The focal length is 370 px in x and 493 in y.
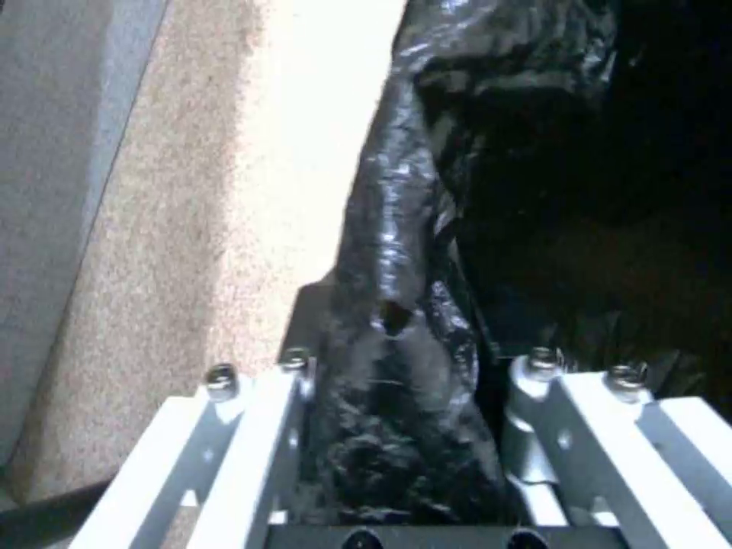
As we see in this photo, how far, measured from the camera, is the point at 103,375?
0.420 m

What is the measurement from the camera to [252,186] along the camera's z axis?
41.4 centimetres

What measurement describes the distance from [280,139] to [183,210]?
0.130 meters

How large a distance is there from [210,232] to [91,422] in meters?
0.209

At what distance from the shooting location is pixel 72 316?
436mm

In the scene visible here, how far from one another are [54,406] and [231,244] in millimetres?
254

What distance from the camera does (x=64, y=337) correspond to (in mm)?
435

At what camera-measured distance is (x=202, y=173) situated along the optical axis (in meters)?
0.429

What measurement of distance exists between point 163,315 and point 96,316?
0.089 meters

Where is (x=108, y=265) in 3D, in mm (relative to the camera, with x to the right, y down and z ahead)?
(-306, -11, 436)

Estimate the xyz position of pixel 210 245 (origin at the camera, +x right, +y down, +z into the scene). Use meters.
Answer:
(-0.176, -0.027, 0.415)

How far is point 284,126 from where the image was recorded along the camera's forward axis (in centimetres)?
41.4

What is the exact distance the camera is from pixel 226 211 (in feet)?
1.367

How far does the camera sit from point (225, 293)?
0.405 metres

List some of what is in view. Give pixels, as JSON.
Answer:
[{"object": "bin", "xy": [396, 229]}]
